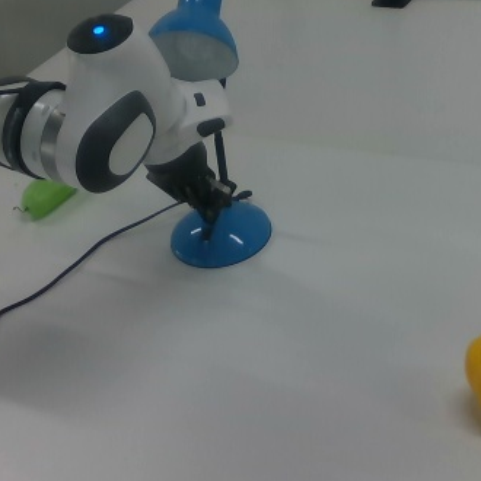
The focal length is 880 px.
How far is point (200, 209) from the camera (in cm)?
113.7
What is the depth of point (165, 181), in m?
1.047
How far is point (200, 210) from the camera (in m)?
1.148
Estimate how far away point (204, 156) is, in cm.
105.8
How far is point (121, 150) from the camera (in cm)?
88.9
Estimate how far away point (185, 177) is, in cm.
104.4
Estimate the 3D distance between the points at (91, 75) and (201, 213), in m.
0.323
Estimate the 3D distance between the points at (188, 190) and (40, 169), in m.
0.223
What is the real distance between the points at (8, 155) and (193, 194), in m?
0.247
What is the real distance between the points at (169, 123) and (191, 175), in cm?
9.7
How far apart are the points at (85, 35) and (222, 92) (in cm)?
18.5
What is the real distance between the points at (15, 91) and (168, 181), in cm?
21.2
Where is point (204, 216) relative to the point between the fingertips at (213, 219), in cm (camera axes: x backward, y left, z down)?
2.3, 1.0, -0.5
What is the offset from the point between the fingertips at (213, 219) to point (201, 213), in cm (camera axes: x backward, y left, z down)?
2.6, 1.3, -0.9
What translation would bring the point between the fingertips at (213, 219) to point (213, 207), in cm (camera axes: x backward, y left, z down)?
6.6, -0.6, -1.7
